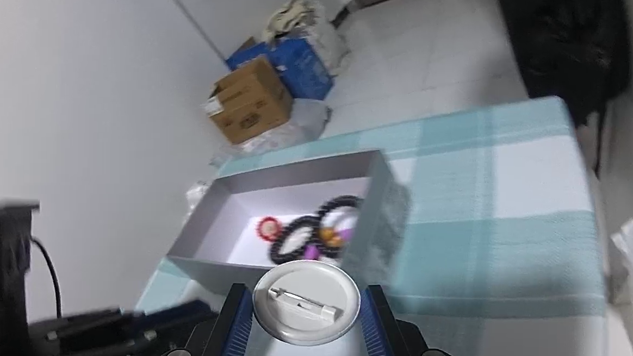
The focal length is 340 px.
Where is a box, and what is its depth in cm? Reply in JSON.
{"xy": [249, 102], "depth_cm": 114.3}
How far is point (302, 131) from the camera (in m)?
1.188
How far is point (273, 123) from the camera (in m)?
1.195
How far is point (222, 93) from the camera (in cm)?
112.9
